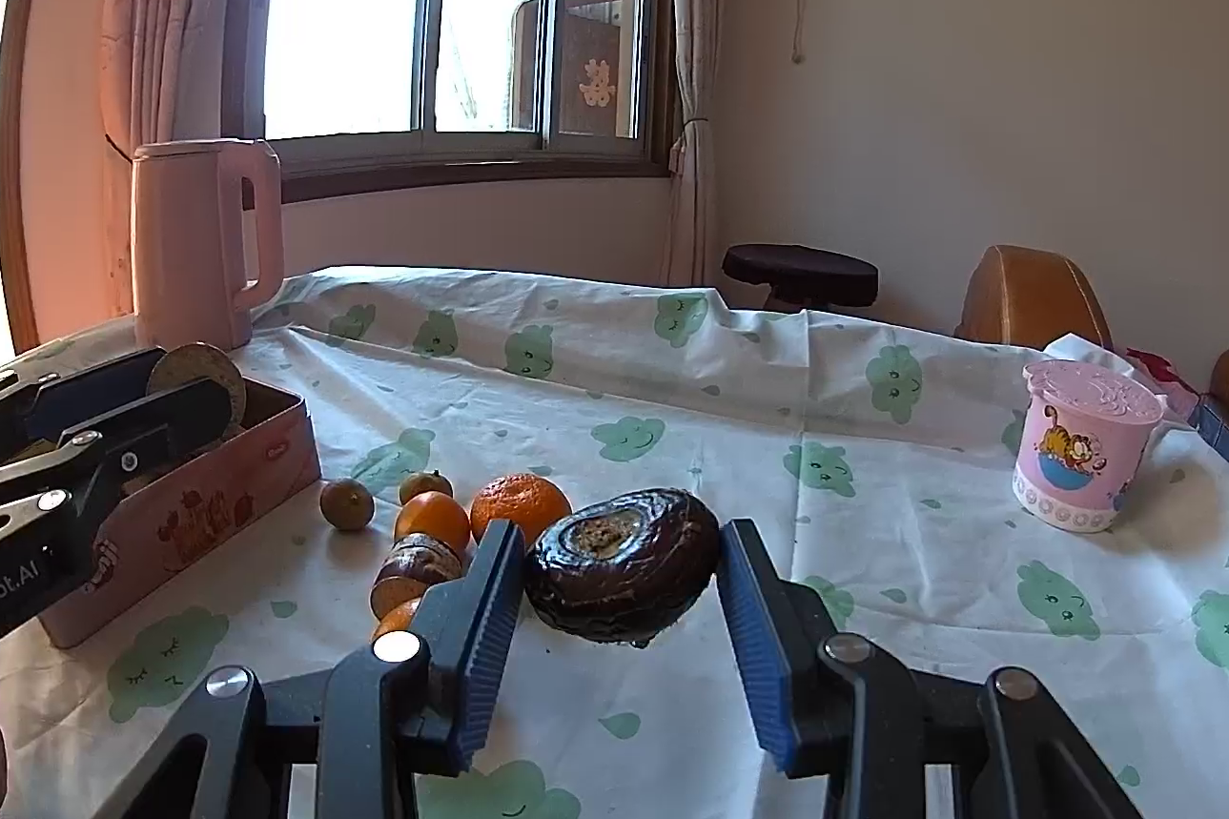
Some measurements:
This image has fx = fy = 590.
**Question:** To set a cup down as far from the pink cartoon cup as possible, which side of the image should it go on, left or right?
**Answer:** left

**Question:** Moving the pink cartoon cup away from the photo's centre by pulling: which side is the puller on, right or left?
**Answer:** right

**Question:** To get the tin @ 209,499 out of the picture by the shortest sideways route, do I slide it left or right?
**Answer:** left

**Question:** For a narrow frame that holds only half the photo, left or right, which half should go in so the part of the tin @ 209,499 is included?
**Answer:** left

**Question:** Leaving out the nearer of the dark brown wrinkled fruit @ 624,575 and the pink cartoon cup to the camera, is the dark brown wrinkled fruit @ 624,575 the one left?
**Answer:** no

